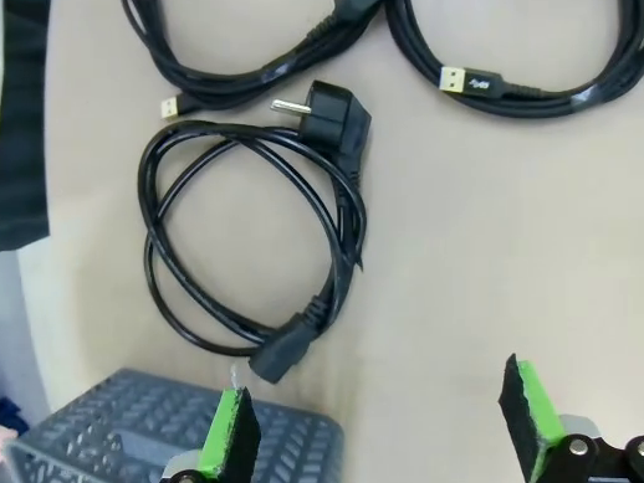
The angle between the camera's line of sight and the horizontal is 72 degrees.
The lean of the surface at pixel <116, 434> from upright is 1 degree.
